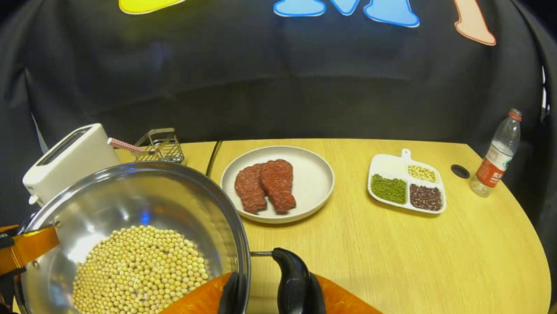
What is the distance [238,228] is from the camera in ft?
0.486

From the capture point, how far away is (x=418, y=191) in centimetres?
36.5

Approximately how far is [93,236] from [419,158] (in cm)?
66.4

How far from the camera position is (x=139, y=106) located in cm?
55.2

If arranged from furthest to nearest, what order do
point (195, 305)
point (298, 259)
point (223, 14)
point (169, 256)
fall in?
point (223, 14), point (169, 256), point (298, 259), point (195, 305)

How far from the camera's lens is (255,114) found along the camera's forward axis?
567 mm

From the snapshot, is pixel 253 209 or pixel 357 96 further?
pixel 357 96

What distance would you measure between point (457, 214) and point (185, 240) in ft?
1.505

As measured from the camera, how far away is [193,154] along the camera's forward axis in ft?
1.717

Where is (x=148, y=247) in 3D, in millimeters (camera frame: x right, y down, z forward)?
(-140, 106, 191)

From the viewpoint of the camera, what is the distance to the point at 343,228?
1.063ft

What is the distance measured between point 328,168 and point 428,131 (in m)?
0.387

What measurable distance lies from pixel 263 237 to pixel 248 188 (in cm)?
10.5

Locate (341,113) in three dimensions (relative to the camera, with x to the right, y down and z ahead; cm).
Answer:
(16.0, -13.0, 55.1)

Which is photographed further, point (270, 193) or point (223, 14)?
point (223, 14)

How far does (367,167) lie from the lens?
460 mm

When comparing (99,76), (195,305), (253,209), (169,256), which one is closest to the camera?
(195,305)

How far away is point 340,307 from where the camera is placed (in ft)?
0.270

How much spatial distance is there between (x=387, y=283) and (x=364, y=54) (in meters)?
0.528

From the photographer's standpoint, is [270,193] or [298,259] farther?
[270,193]

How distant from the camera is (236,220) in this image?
6.03 inches

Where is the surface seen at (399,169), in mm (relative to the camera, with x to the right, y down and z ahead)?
(256, 23, 423)

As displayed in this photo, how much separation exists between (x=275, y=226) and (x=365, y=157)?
11.31 inches
